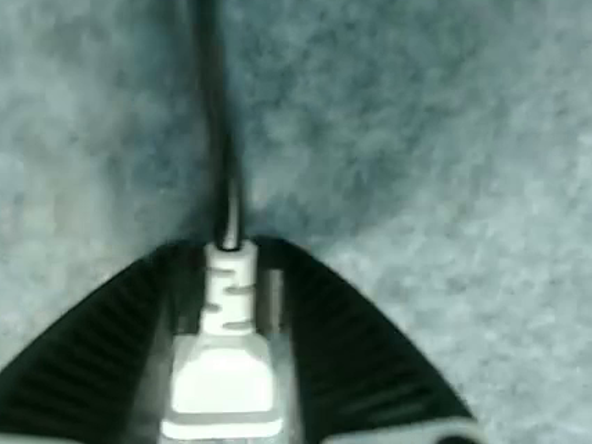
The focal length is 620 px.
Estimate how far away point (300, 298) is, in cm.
10.5
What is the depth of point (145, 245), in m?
0.122
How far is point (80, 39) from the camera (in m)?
0.105
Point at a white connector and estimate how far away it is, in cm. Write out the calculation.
Location: (224, 396)
Edges: (217, 247), (222, 437)
Apparent size = √((222 − 217)² + (437 − 247)²) = 190 px
Actual size ≈ 3.7 cm
Depth = focal length × actual size / apparent size = 620 × 3.7 / 190 = 12.1 cm
